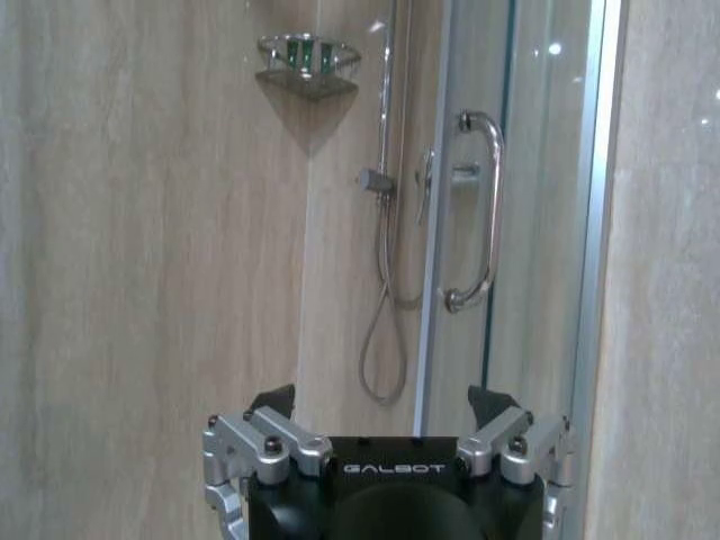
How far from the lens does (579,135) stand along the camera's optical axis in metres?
0.612

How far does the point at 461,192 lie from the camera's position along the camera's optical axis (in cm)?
35.4

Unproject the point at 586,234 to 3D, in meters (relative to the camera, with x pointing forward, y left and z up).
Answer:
(0.604, -0.374, 0.055)

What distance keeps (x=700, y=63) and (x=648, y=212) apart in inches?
6.56

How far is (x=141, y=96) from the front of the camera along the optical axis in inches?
32.50

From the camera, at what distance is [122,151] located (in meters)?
0.809

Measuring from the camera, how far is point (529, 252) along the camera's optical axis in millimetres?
685

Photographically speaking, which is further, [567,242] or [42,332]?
[42,332]

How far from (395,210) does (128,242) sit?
624 mm

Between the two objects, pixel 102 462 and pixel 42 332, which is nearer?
pixel 42 332

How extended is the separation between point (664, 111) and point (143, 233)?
3.366ft

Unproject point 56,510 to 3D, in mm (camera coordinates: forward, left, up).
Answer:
(772, 650, -368)

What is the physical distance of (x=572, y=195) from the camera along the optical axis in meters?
0.620

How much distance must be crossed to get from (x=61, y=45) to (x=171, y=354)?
0.543 metres

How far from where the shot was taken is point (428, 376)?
35.0 centimetres

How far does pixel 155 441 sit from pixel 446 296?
33.91 inches

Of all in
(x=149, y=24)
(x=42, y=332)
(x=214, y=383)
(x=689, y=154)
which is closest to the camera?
(x=689, y=154)

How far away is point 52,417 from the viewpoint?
0.756 m

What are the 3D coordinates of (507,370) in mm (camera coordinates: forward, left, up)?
(710, -284, -135)

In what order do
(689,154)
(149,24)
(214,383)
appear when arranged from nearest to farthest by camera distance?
(689,154) < (149,24) < (214,383)

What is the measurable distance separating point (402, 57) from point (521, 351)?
58.6 centimetres

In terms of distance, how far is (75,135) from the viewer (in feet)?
2.466

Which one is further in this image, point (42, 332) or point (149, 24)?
point (149, 24)
